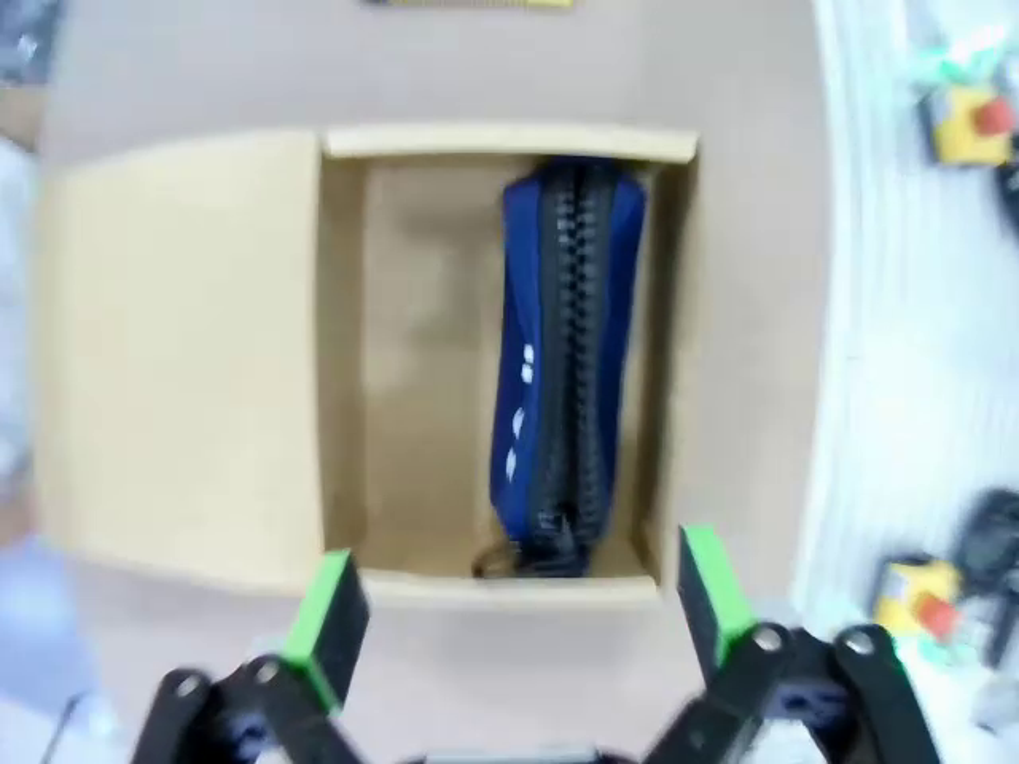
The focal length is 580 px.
**Question:** Would you mind estimating how wide the navy pouch is?
**Answer:** 6.0 cm

**Question:** The length of the navy pouch is what?
**Answer:** 20.9 cm

**Question:** At what distance from the camera does the box appear?
**Answer:** 35.3 cm

**Question:** Range to the navy pouch?
**Answer:** 26.3 cm

